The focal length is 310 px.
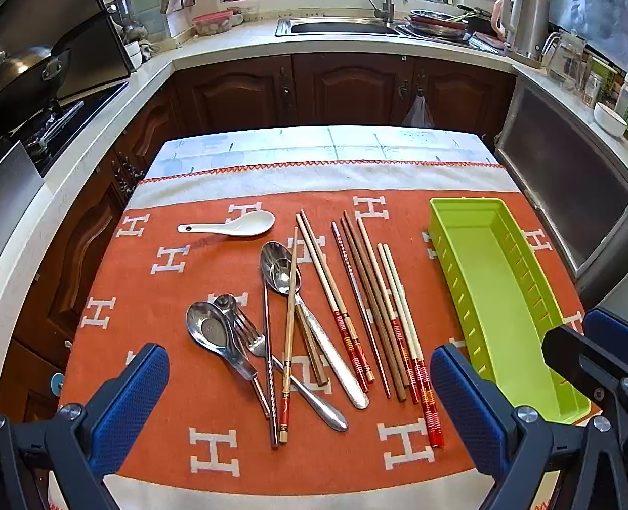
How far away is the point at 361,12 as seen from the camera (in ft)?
3.375

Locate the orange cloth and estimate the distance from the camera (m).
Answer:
(207, 401), 0.261 m

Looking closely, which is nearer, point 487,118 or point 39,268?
point 39,268

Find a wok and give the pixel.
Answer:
(19, 73)

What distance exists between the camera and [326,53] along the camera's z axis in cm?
75.1

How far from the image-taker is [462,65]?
2.506 ft

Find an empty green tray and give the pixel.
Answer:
[495,280]

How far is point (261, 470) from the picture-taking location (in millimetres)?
222

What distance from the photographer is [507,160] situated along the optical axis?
0.882 m

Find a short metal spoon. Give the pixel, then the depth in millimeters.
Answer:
(208,324), 310 millimeters

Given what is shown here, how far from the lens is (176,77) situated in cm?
75.0

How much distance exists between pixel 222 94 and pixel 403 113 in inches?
22.46

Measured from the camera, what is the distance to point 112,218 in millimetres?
515

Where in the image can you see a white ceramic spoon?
[237,224]

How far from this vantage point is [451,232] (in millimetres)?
391

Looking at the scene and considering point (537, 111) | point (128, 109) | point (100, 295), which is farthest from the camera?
point (537, 111)

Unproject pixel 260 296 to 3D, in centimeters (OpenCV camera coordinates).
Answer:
(-5.9, 4.6, 33.7)

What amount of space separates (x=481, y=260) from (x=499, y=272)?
30 mm

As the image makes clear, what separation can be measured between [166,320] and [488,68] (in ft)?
3.578

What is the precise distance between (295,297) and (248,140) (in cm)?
35.9

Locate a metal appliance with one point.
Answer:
[566,179]

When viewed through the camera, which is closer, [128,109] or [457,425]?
[457,425]

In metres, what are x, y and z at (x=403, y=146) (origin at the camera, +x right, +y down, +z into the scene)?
(0.166, -0.198, 0.533)
